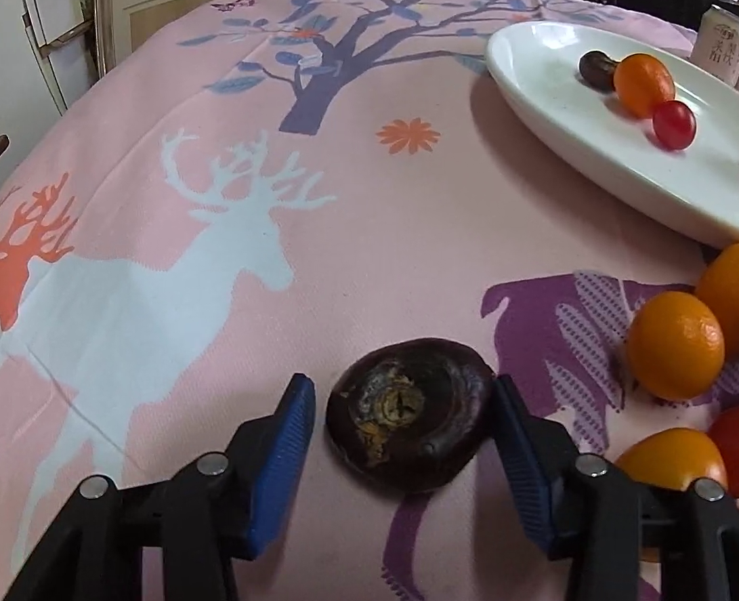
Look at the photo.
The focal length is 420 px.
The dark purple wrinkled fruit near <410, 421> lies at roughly 102 millimetres from the camera.
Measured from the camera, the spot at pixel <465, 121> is 210 millimetres away.
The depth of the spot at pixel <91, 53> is 941 millimetres.
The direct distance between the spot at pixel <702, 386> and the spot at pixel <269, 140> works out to 222 millimetres.
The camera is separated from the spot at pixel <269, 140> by 207 millimetres.
